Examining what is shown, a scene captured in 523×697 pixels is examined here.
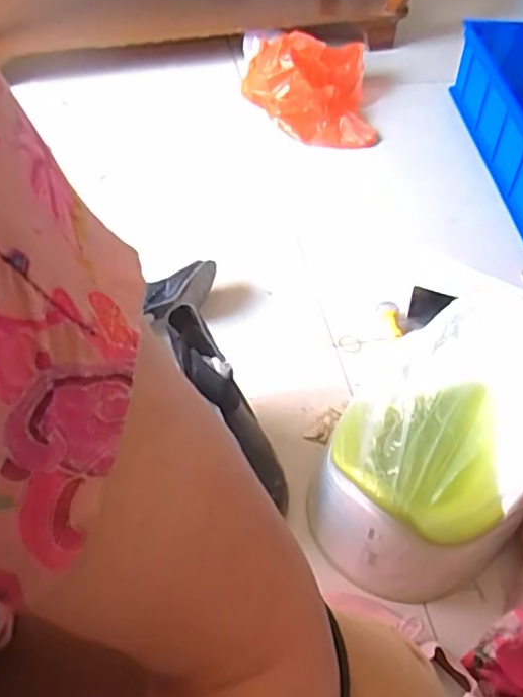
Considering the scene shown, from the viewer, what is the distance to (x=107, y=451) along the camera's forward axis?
146 mm

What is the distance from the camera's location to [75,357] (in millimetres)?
137

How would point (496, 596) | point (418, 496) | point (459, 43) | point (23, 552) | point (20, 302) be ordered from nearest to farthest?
point (20, 302) < point (23, 552) < point (418, 496) < point (496, 596) < point (459, 43)

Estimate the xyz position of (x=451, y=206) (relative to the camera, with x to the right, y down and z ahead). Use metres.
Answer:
(0.421, -0.307, 1.292)

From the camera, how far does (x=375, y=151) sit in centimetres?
140.4

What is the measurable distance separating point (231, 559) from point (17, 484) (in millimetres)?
82

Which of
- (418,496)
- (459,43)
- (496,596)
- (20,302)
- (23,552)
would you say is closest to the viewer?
(20,302)

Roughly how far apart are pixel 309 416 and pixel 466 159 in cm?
77.6

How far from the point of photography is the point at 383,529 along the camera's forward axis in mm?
653

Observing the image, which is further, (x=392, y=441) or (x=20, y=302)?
(x=392, y=441)

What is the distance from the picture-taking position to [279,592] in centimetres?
20.2

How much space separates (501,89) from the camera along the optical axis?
1.279 meters

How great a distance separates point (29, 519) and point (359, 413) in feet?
2.101

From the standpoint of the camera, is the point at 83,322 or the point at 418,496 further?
the point at 418,496

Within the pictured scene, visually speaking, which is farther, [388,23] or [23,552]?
[388,23]

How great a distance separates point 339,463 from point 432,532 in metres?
0.132

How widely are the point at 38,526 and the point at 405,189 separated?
132.6cm

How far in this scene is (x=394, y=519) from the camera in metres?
0.634

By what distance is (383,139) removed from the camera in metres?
1.424

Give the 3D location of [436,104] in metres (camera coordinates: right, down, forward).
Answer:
(0.431, -0.586, 1.462)

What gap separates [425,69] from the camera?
1638 millimetres

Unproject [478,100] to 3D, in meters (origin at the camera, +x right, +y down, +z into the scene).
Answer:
(0.513, -0.572, 1.394)

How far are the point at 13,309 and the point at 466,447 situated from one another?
60.8 cm
